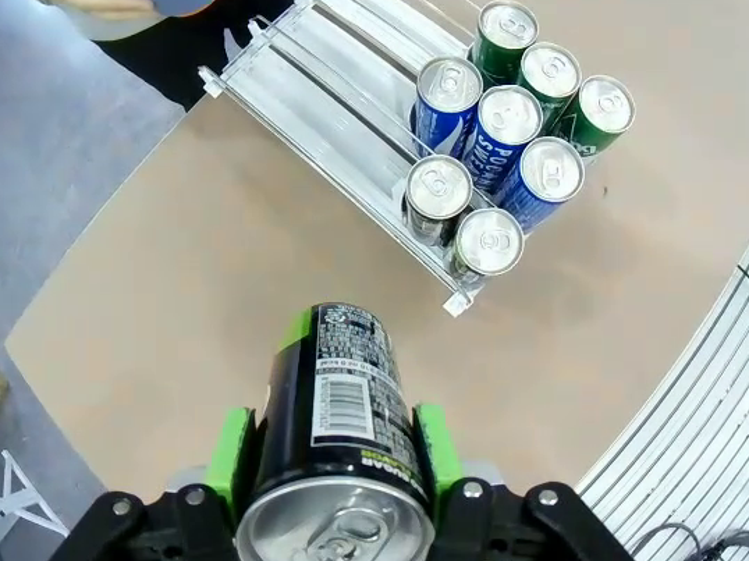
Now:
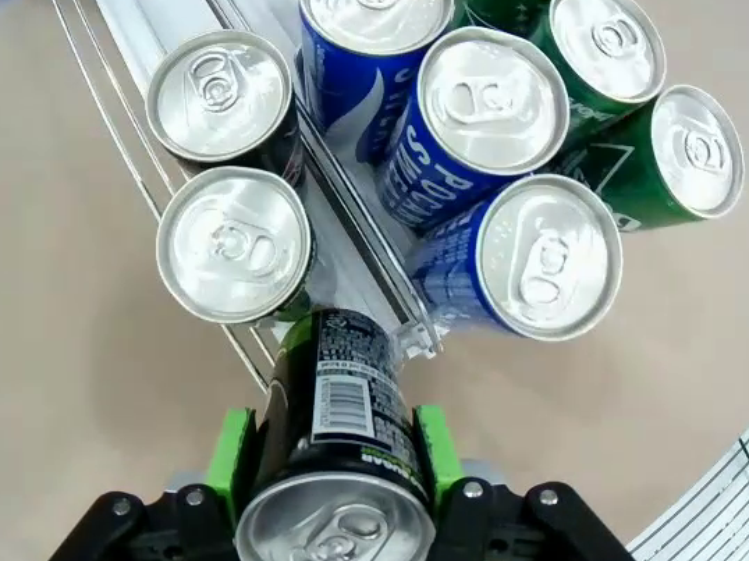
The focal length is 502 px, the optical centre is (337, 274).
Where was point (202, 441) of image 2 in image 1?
[406, 347]
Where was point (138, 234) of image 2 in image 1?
[336, 238]
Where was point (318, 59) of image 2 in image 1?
[432, 119]
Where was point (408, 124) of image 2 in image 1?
[478, 135]
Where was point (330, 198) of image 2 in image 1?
hidden
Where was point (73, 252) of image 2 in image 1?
[296, 260]
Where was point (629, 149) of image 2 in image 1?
[575, 115]
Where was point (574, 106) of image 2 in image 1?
[544, 105]
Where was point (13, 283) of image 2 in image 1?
[257, 290]
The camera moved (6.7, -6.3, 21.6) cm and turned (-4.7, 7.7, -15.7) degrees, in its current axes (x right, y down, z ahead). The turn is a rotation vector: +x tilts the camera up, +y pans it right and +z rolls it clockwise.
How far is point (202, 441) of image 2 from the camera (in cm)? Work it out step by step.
Same point in image 1: (406, 347)
Lens distortion: too large to triangulate
Depth by eye ~ 28.4 cm
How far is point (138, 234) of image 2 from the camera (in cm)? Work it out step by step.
Same point in image 1: (336, 238)
Lens distortion: too large to triangulate
Depth by eye ~ 28.6 cm
